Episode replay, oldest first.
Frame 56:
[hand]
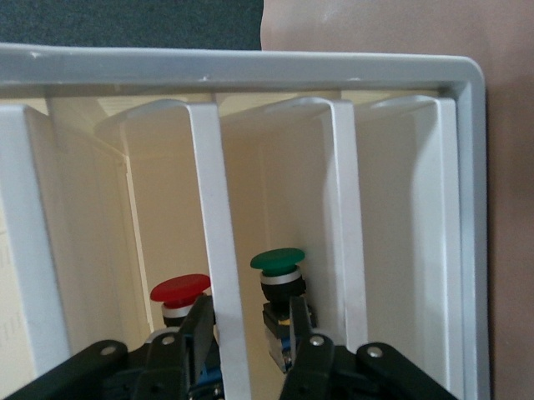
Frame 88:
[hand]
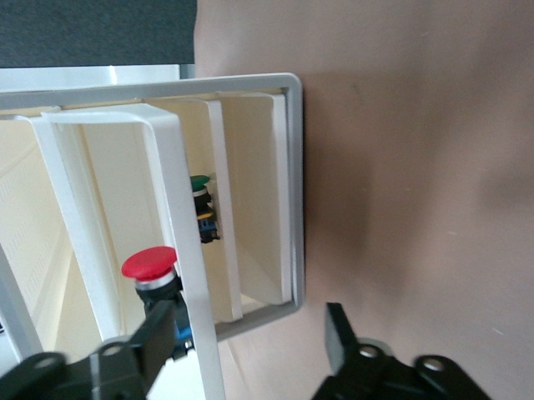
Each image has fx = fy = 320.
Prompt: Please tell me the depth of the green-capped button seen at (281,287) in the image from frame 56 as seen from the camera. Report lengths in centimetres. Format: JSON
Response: {"result_cm": 21.9}

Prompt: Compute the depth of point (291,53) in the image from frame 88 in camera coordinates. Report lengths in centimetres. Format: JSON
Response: {"result_cm": 32.6}

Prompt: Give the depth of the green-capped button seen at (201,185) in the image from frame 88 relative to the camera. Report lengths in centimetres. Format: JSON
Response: {"result_cm": 37.6}

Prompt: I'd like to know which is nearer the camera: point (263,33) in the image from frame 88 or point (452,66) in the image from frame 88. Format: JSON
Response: {"result": "point (452,66) in the image from frame 88"}

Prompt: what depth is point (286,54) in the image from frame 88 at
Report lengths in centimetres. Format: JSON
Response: {"result_cm": 33.6}

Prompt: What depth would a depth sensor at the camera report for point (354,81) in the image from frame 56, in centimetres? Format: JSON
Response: {"result_cm": 15.1}

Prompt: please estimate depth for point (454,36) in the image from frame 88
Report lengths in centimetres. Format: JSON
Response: {"result_cm": 17.2}

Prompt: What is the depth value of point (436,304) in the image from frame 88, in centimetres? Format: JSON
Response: {"result_cm": 21.7}

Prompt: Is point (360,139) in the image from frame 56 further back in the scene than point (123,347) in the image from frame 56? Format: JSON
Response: {"result": true}

